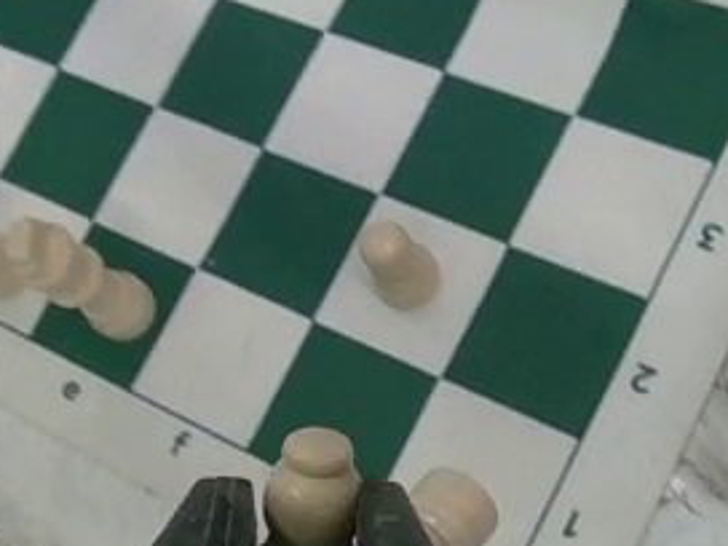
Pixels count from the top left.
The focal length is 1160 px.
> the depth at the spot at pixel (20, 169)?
Roughly 33.8cm from the viewpoint.
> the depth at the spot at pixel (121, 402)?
Roughly 30.5cm from the viewpoint.
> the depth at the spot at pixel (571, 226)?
Roughly 28.5cm from the viewpoint.
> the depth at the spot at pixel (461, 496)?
Roughly 26.6cm from the viewpoint.
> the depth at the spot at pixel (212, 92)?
Roughly 32.8cm from the viewpoint.
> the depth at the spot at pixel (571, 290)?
Roughly 28.0cm from the viewpoint.
